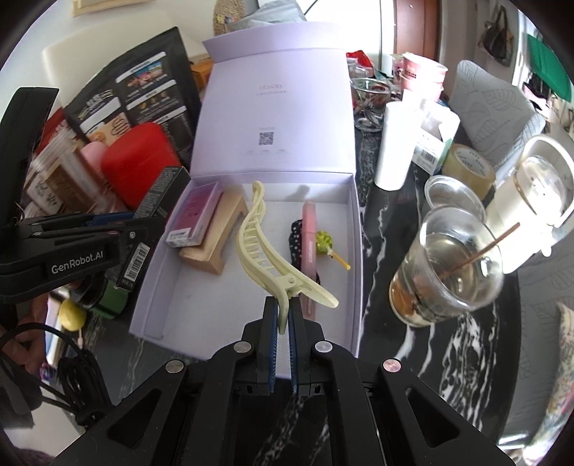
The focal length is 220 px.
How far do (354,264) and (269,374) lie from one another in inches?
6.30

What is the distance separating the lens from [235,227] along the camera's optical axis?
28.9 cm

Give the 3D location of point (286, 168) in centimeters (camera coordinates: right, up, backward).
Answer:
(0.4, 9.3, -25.7)

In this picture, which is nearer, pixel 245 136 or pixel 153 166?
pixel 153 166

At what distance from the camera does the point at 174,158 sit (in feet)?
0.850

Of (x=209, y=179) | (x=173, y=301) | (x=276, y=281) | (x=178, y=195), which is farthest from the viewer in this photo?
(x=209, y=179)

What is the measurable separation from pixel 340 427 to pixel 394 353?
0.193 metres

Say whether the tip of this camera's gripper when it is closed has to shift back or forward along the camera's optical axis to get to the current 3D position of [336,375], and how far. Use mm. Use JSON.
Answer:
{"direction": "back", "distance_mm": 71}

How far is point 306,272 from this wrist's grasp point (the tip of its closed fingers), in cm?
9.3

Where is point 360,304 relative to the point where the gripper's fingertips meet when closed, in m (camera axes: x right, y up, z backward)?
(0.063, -0.013, -0.039)

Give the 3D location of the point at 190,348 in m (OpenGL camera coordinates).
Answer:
(-0.105, -0.119, -0.217)

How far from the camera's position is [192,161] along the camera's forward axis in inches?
11.14

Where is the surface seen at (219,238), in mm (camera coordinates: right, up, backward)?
(-72, 6, -245)

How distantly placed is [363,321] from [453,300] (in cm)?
11.6

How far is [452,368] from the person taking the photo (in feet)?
0.529

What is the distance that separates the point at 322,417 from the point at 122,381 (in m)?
0.259

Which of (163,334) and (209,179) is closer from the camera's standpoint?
(163,334)

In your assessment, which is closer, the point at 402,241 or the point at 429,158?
the point at 402,241

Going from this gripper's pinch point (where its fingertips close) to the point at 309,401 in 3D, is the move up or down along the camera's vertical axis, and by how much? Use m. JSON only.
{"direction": "down", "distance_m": 0.119}

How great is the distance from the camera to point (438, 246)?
15.6 cm

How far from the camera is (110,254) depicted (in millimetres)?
92

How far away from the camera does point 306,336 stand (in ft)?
0.270

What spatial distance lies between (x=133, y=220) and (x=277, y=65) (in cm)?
30.1

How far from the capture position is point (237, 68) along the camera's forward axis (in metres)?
0.268

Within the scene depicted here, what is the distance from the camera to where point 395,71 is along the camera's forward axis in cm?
43.9

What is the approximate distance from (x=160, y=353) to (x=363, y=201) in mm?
339

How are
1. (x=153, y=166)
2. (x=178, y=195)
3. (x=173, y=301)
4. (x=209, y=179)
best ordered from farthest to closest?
(x=209, y=179), (x=173, y=301), (x=153, y=166), (x=178, y=195)
